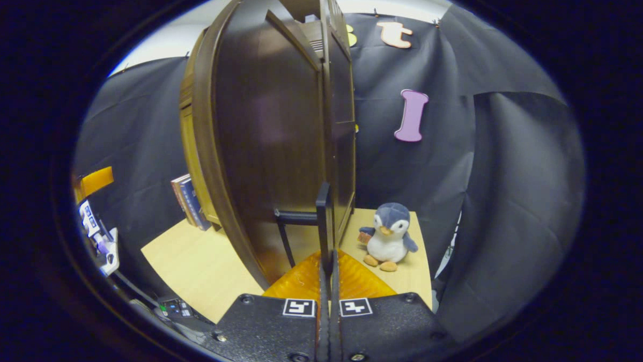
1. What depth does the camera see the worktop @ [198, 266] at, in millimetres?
approximately 438 mm
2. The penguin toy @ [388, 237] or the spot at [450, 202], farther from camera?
the spot at [450, 202]
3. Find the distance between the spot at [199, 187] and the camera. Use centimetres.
approximately 54.4 cm
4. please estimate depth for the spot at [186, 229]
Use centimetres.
approximately 67.0 cm
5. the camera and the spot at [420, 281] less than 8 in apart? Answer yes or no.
no
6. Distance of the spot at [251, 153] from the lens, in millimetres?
approximately 112 mm
